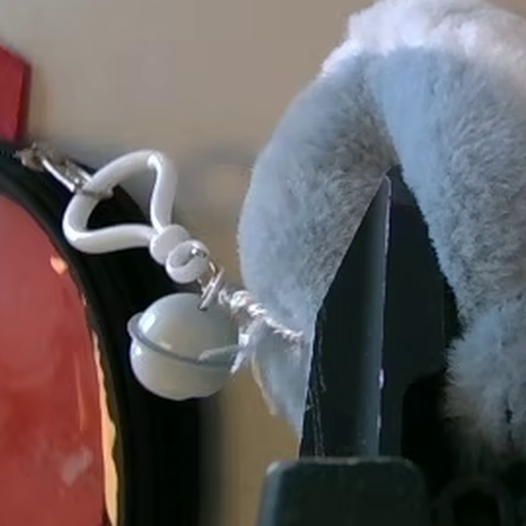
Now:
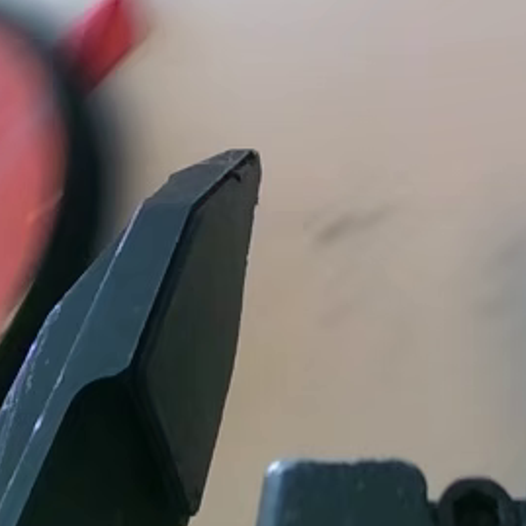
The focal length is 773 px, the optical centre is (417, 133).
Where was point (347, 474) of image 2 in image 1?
on the gripper
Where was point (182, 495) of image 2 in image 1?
on the gripper
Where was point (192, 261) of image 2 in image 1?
on the gripper
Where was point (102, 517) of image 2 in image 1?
on the gripper
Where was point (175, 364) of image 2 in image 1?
on the gripper
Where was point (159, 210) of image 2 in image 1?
on the gripper
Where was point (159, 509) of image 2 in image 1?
on the gripper
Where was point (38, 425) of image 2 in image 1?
on the gripper
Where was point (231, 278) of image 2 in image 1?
on the gripper
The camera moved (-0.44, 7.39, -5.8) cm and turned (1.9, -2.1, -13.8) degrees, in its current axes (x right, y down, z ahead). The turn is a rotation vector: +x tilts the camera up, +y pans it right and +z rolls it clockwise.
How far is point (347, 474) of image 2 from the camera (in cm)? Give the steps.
Same point in image 1: it moves with the camera, so can't triangulate
Depth: about 6.2 cm
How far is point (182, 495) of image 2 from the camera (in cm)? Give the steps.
Same point in image 1: it moves with the camera, so can't triangulate
Depth: about 8.2 cm
